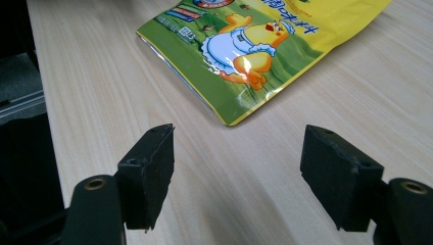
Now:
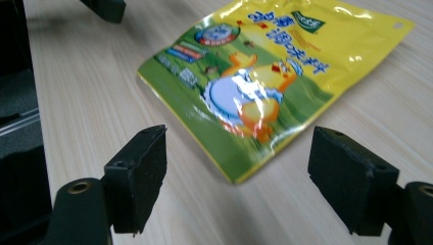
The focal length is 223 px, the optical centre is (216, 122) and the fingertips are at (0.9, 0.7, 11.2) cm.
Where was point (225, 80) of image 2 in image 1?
[222, 35]
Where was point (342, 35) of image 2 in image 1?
[332, 3]
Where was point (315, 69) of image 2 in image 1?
[306, 30]
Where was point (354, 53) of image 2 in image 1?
[343, 18]
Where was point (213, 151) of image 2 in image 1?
[210, 97]
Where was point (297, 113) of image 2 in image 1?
[288, 67]
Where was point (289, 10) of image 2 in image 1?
out of view
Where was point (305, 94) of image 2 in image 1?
[296, 50]
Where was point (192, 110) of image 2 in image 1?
[190, 62]
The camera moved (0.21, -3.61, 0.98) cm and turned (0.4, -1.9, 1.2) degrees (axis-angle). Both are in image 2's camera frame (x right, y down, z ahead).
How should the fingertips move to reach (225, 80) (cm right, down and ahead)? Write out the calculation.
Match in image 1: (222, 35)
Lens distortion: small
With the camera's turn undone = (222, 35) rotated by (-0.4, 1.9, -1.2) degrees = (228, 36)
Shift in y = 36 - 80 = -44 px
Pixels from centre = 36 - 122 = -86 px
Depth = (focal length * move down - pixels from centre * move ahead) / shift = (223 * (-3.61) - (-86) * 0.98) / (-44) = (-805.03 - (-84.28)) / (-44) = -720.75 / (-44) = 16.4 cm
Right of the camera = (x - centre x) * depth / focal length = (225 - 216) * 16.4 / 223 = 0.7 cm
Down from the camera = (y - centre y) * depth / focal length = (80 - 122) * 16.4 / 223 = -3.1 cm
From the fingertips = (right, down, depth) - fingertips = (0.7, -3.1, 16.4) - (0.9, 0.7, 11.2) = (-0.2, -3.8, 5.2) cm
Between the fingers? no
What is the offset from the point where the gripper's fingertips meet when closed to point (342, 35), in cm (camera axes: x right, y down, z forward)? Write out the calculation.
Match in image 1: (332, 3)
Lens distortion: small
With the camera's turn undone = (332, 3) rotated by (-0.4, 1.9, -1.2) degrees = (339, 0)
Shift in y = 0 - 35 = -35 px
Pixels from centre = 0 - 122 = -122 px
Depth = (focal length * move down - pixels from centre * move ahead) / shift = (223 * (-3.61) - (-122) * 0.98) / (-35) = (-805.03 - (-119.56)) / (-35) = -685.47 / (-35) = 19.6 cm
Right of the camera: about 11.2 cm
Down from the camera: about -7.8 cm
From the fingertips = (right, down, depth) - fingertips = (11.2, -7.8, 19.6) - (0.9, 0.7, 11.2) = (10.3, -8.5, 8.4) cm
Between the fingers? no
